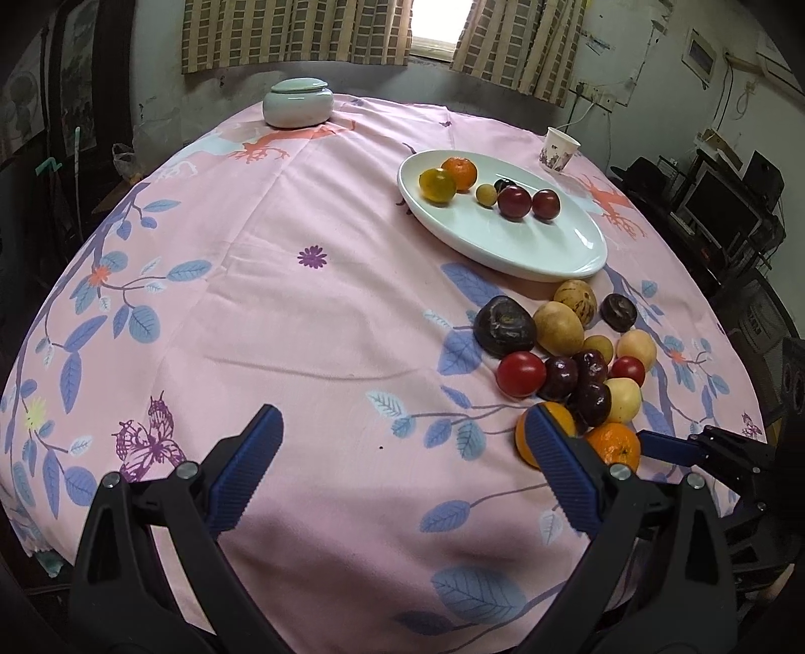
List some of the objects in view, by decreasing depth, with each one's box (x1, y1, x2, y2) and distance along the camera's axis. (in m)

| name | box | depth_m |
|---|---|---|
| white paper cup | [539, 127, 580, 172] | 0.469 |
| orange fruit | [441, 157, 477, 192] | 0.334 |
| yellow-brown round fruit | [475, 184, 498, 208] | 0.331 |
| white oval plate | [397, 150, 607, 281] | 0.327 |
| red tomato | [498, 185, 531, 219] | 0.315 |
| black stone-like fruit | [600, 293, 637, 333] | 0.253 |
| yellow-brown round fruit | [553, 280, 597, 326] | 0.230 |
| yellow-brown round fruit | [616, 330, 657, 373] | 0.214 |
| yellow-brown round fruit | [583, 335, 614, 365] | 0.212 |
| yellow-brown round fruit | [533, 301, 584, 356] | 0.206 |
| black stone-like fruit | [473, 295, 537, 358] | 0.206 |
| red tomato | [609, 356, 646, 386] | 0.199 |
| black stone-like fruit | [573, 349, 608, 386] | 0.190 |
| black stone-like fruit | [538, 356, 578, 401] | 0.183 |
| red tomato | [496, 352, 546, 398] | 0.182 |
| yellow-brown round fruit | [605, 377, 642, 424] | 0.166 |
| black stone-like fruit | [568, 382, 612, 433] | 0.162 |
| orange fruit | [515, 401, 577, 469] | 0.156 |
| orange fruit | [586, 423, 640, 472] | 0.142 |

